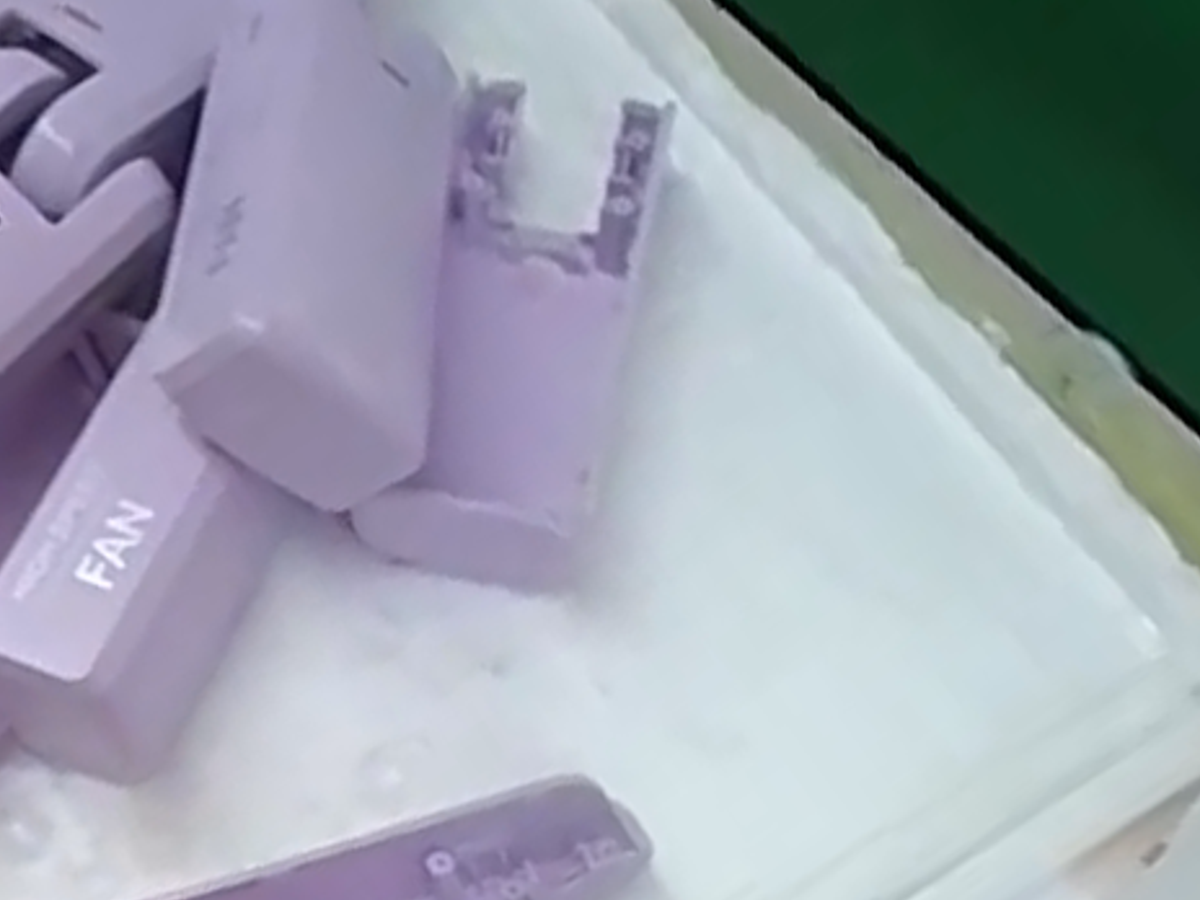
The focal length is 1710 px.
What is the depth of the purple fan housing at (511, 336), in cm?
33.2
